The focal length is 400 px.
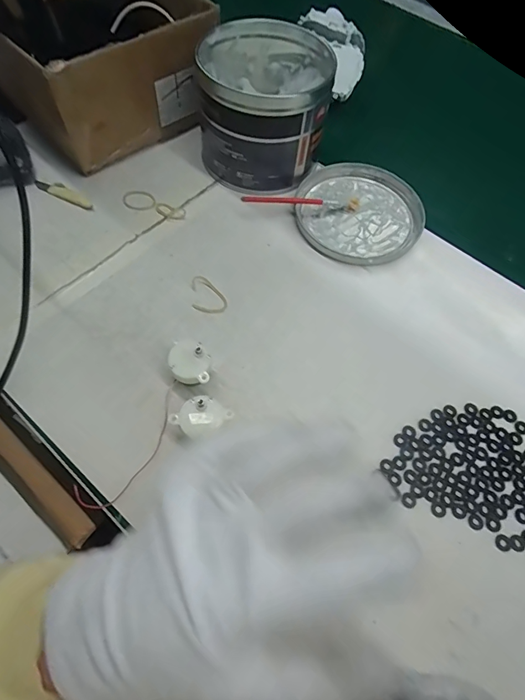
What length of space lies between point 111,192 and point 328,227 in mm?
225

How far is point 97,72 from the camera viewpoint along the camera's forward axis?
0.355m

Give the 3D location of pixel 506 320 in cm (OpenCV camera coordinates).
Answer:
(22.5, -2.7, 37.2)

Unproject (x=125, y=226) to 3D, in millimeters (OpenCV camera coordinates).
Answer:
(-133, -120, 391)

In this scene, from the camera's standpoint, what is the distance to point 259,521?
167mm

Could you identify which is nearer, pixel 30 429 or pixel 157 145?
pixel 30 429

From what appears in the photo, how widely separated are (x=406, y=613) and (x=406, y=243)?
1.036 ft

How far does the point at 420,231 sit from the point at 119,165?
1.054 ft

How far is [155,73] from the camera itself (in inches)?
15.44

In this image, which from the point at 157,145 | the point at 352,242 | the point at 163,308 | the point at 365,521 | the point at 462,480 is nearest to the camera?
the point at 365,521

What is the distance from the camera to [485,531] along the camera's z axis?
0.927 ft

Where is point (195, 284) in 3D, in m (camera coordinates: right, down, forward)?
(-0.061, -0.059, 0.364)

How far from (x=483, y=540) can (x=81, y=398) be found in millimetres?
309

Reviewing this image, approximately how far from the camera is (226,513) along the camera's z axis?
0.560 feet

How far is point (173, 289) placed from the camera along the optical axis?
0.361 m

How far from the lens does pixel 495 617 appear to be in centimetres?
25.7

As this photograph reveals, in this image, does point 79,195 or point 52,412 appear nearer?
point 52,412

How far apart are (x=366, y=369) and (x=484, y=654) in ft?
0.661

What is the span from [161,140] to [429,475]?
0.433 m

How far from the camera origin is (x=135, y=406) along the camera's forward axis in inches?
12.26

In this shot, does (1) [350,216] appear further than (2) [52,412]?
Yes

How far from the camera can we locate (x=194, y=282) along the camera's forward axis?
36.5 cm

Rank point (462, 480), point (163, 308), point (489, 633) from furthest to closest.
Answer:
point (163, 308) → point (462, 480) → point (489, 633)
